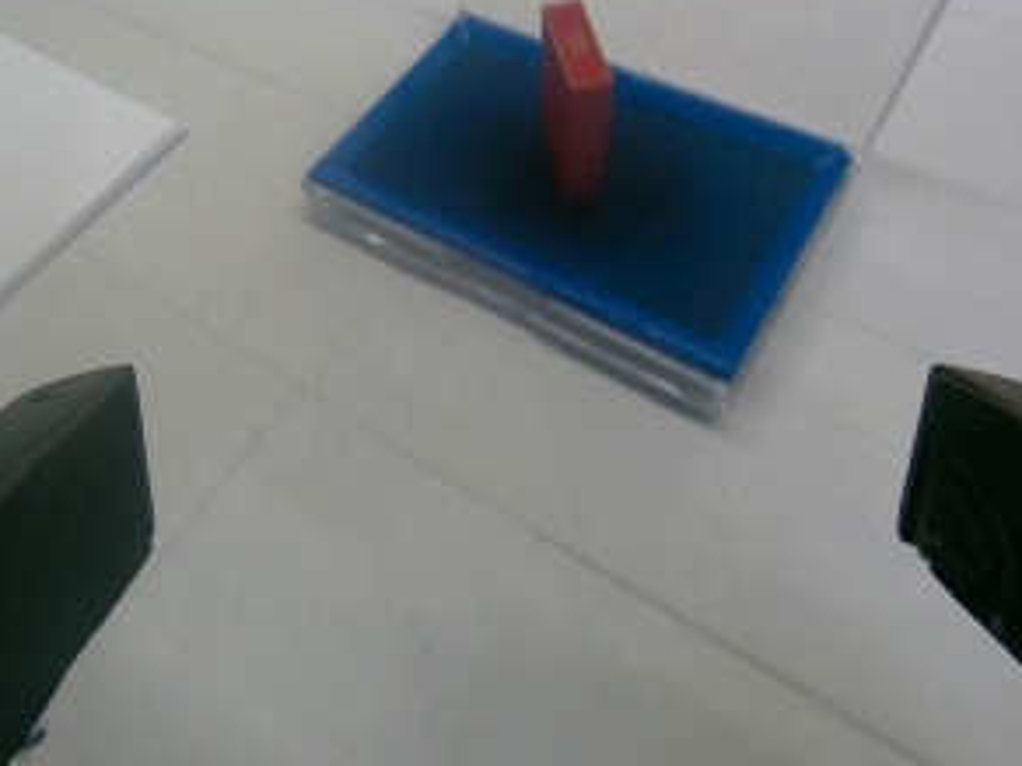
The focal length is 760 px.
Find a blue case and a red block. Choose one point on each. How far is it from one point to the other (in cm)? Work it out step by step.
Blue case: pixel (691, 257), depth ~ 19.8 cm
Red block: pixel (575, 96), depth ~ 17.9 cm
Offset in the image plane ~ 4.9 cm
Depth offset = 19.8 - 17.9 = 1.9 cm
Total distance = sqrt(offset in the image plane**2 + depth offset**2) = sqrt(4.9**2 + 1.9**2) = 5.3 cm
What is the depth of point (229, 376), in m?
0.211
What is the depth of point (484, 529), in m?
0.182
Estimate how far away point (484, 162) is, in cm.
22.1
